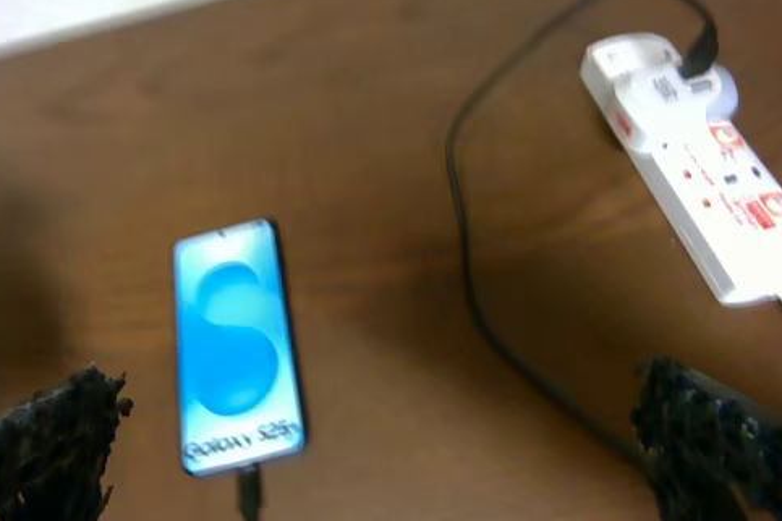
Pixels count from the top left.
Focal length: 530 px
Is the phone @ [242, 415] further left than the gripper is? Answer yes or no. yes
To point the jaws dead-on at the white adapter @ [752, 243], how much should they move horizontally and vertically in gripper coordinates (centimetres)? 22.2 centimetres right, then 6.1 centimetres down
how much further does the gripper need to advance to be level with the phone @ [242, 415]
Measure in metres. 0.163 metres
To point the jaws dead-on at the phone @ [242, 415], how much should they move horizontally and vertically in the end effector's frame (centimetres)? 7.3 centimetres left, then 15.8 centimetres down
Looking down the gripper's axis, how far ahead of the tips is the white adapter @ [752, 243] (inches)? 7.8 inches
